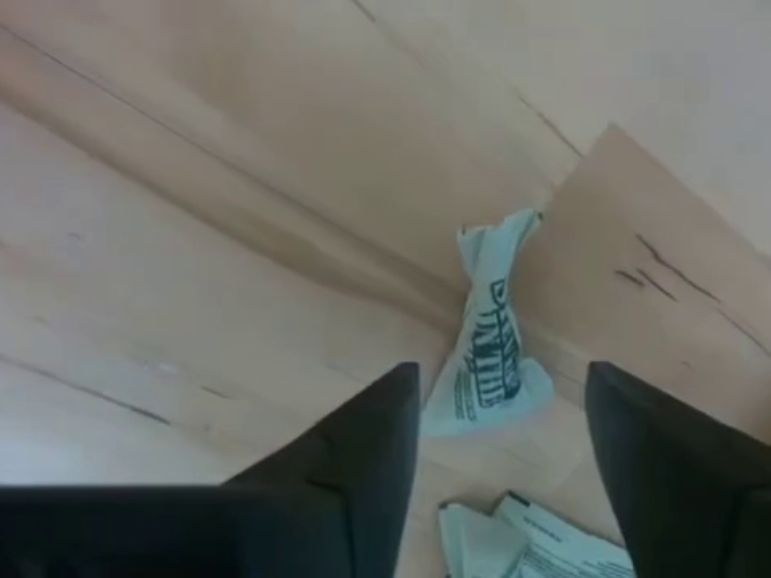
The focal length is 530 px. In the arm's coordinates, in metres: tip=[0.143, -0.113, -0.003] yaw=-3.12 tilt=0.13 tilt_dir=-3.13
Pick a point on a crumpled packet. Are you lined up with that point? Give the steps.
Crumpled packet: pixel (485, 344)
Spot straight below the gripper: (495, 355)
Error right in the image ≈ -0.002 m
Error up in the image ≈ 0.003 m
Image right, in the arm's axes = (cos(yaw), sin(yaw)) = (cos(-3.12), sin(-3.12)) = (-1.000, -0.022)
Image up, in the arm's axes = (-sin(yaw), cos(yaw)) = (0.022, -1.000)
Move = error right × image right + error up × image up = -0.002 × (-1.000, -0.022) + 0.003 × (0.022, -1.000) = (0.002, -0.003) m
Target = tip + move = (0.143, -0.113) + (0.002, -0.003) = (0.145, -0.116) m
Distance to move = √(0.002² + (-0.003)²) = 0.004 m
Lined up (within 0.02 m)? 0.004 < 0.02, so yes
